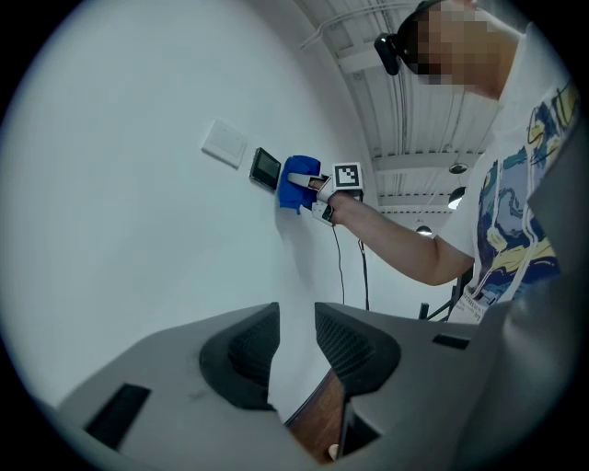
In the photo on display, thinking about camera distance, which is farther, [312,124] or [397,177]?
[397,177]

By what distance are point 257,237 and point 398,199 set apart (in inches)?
191.54

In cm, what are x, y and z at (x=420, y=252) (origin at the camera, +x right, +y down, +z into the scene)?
(27.5, 3.9, 24.6)

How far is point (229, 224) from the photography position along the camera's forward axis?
0.896ft

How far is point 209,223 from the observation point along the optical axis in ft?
0.783

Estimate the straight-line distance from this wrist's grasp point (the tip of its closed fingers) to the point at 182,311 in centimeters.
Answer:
23.9

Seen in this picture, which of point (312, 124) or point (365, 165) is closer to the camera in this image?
point (312, 124)

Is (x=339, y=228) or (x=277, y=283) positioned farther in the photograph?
(x=339, y=228)

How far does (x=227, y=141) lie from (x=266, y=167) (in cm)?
11.4

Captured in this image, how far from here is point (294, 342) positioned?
0.440 metres

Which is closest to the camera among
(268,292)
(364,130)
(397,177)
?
(268,292)

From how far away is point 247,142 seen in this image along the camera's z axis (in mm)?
293

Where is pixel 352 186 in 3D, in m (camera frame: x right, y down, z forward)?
(0.124, -0.108, 0.286)

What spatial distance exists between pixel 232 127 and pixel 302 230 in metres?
0.367

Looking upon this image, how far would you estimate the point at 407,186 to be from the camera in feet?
10.064

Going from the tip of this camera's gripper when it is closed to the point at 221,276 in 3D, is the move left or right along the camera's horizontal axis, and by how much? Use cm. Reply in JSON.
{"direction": "left", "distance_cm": 15.9}

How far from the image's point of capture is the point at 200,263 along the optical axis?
22.4cm

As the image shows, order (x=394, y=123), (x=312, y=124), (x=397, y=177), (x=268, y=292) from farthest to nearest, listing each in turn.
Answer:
(x=397, y=177), (x=394, y=123), (x=312, y=124), (x=268, y=292)

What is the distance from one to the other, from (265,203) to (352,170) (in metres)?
0.227

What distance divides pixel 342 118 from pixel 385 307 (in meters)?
2.467

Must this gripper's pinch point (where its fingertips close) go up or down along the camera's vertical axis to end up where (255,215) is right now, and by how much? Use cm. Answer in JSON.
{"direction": "up", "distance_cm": 10.0}

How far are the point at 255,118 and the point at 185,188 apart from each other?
27.2 centimetres

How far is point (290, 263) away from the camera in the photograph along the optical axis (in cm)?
43.0

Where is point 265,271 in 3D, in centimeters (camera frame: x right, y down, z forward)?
(-7.9, 9.6, 35.1)

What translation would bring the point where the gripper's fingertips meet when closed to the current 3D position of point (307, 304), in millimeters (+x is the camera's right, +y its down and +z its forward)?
(40, 223, 402)

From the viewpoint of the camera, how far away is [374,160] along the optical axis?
259.4 centimetres

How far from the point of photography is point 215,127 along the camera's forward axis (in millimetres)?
222
